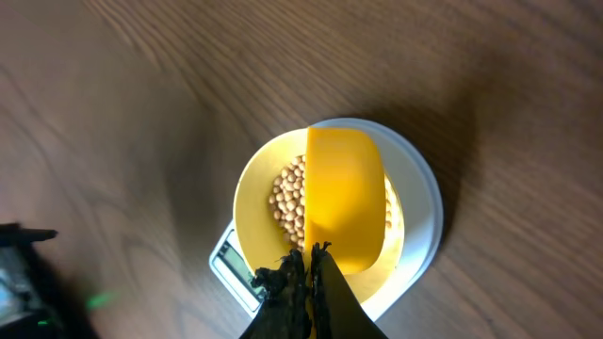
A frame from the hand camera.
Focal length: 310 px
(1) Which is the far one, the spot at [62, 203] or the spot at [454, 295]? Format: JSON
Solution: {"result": "spot at [62, 203]"}
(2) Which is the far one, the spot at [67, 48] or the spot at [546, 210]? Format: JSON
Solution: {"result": "spot at [67, 48]"}
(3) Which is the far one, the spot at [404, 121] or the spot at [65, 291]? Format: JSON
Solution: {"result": "spot at [65, 291]"}
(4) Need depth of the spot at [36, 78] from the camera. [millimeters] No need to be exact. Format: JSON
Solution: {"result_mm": 481}
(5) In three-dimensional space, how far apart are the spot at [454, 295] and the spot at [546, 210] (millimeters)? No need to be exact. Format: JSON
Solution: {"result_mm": 90}
